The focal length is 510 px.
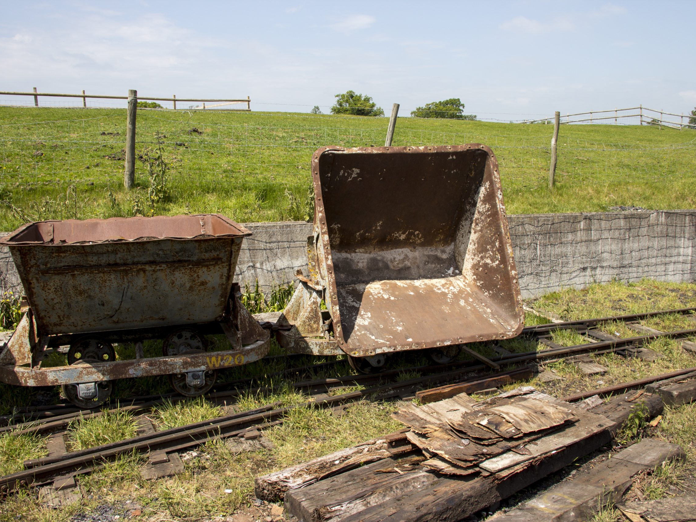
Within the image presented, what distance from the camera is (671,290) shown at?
10100 millimetres

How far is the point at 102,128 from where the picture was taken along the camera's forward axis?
18.4 metres

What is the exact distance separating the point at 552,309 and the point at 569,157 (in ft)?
53.1

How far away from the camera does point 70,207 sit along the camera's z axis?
7806 millimetres

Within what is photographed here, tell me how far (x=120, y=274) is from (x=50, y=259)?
0.53 metres

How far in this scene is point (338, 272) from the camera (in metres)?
6.18

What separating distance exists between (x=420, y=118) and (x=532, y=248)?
29.5 meters

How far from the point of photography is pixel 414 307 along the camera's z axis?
225 inches

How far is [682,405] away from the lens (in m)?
5.15

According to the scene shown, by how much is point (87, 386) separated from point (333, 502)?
2.63 meters

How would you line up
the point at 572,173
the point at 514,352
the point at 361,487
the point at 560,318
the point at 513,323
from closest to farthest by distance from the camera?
the point at 361,487 → the point at 513,323 → the point at 514,352 → the point at 560,318 → the point at 572,173

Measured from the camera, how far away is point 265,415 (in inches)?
184

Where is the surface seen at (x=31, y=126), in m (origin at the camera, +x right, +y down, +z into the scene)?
(-11.41, -4.85, 18.76)

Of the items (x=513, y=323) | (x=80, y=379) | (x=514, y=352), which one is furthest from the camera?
(x=514, y=352)

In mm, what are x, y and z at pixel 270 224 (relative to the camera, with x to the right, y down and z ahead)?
(-1161, -549, 7680)

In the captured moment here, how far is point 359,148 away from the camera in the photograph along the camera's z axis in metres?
5.42

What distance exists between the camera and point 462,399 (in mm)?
4580

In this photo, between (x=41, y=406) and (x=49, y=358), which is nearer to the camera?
(x=41, y=406)

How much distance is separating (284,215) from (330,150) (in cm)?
349

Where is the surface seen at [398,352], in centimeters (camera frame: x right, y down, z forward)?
(61, 109, 608)

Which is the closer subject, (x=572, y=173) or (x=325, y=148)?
(x=325, y=148)

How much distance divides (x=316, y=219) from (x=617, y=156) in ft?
80.1

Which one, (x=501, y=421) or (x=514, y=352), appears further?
(x=514, y=352)
